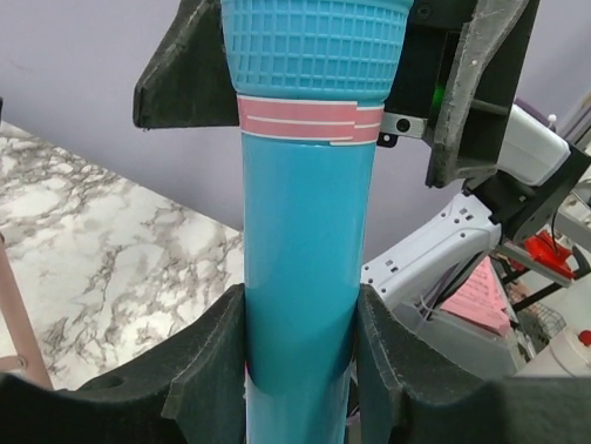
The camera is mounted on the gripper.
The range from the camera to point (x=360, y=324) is 11.5 cm.
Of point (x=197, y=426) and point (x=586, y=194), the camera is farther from point (x=586, y=194).
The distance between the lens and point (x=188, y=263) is 67.3 cm.
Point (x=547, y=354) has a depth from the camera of 71.4 cm.
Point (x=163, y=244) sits 68.1 cm from the camera.
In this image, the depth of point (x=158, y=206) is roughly 74.3 cm.
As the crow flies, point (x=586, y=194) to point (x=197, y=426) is 74.7 cm.
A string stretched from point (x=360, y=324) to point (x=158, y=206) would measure 67.2 cm.
